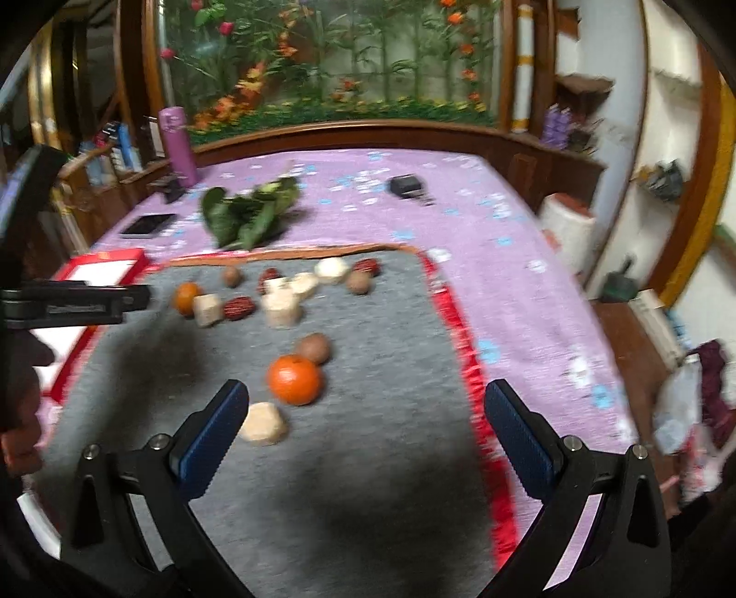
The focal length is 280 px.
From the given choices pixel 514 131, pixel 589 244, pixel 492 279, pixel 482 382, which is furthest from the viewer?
pixel 514 131

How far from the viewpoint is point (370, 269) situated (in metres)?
0.26

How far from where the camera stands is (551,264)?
10.74 inches

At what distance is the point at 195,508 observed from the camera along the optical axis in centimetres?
11.9

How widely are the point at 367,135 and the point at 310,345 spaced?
1219 mm

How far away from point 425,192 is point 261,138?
1.08 meters

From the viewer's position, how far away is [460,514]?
0.393 ft

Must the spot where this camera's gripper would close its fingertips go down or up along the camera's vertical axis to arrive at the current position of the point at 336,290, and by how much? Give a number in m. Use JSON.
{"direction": "up", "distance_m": 0.048}

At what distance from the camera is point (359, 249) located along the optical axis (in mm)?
284

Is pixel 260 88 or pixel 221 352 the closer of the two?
pixel 221 352

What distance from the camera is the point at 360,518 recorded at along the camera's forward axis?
0.407 ft

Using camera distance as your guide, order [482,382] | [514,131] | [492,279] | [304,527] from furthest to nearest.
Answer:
1. [514,131]
2. [492,279]
3. [482,382]
4. [304,527]

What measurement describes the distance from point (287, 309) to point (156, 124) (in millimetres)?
1705

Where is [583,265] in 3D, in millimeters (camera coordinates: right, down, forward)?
(1047, -182, 1052)

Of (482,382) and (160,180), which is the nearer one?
(482,382)

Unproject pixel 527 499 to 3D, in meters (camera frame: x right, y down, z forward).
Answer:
(0.099, 0.118, 0.119)

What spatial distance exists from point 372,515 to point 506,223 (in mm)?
366

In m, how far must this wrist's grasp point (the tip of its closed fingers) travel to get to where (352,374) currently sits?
0.07

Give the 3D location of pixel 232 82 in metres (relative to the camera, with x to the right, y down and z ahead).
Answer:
(-0.643, -1.071, 0.944)

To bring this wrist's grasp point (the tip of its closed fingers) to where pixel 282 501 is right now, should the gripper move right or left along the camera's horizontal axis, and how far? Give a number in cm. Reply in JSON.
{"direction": "left", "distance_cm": 4.9}

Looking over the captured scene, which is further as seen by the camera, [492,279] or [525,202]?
[525,202]

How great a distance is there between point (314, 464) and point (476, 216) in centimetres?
35.7

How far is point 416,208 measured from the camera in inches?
15.13

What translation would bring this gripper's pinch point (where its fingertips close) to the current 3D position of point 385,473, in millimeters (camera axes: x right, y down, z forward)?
(11, 63, 14)

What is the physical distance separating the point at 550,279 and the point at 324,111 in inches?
49.94

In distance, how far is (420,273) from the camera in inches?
10.23

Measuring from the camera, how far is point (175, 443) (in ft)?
0.20
